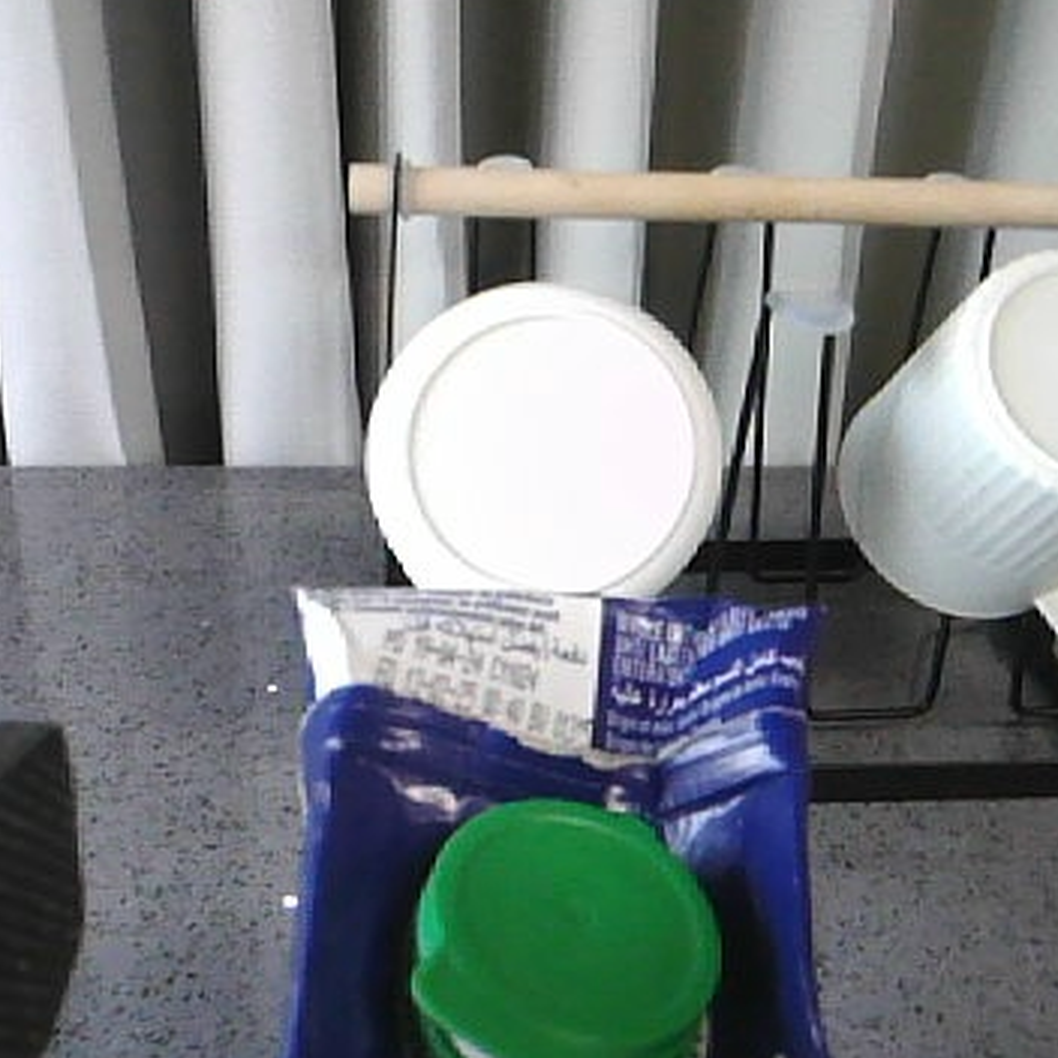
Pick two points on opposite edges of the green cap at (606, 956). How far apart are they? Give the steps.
Real span ≈ 3.0 cm
Endpoints: (419, 913), (718, 982)
Span in pixels = √((718 - 419)² + (982 - 913)²) = 307 px
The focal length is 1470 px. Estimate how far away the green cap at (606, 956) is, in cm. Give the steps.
Depth = focal length · real span / span in pixels = 1470 · 3.0 / 307 = 14.4 cm
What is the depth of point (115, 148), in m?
0.54
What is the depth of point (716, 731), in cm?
17.0
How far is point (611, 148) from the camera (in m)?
0.51
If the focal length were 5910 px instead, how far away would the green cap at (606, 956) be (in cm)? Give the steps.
Depth = focal length · real span / span in pixels = 5910 · 3.0 / 307 = 57.8 cm
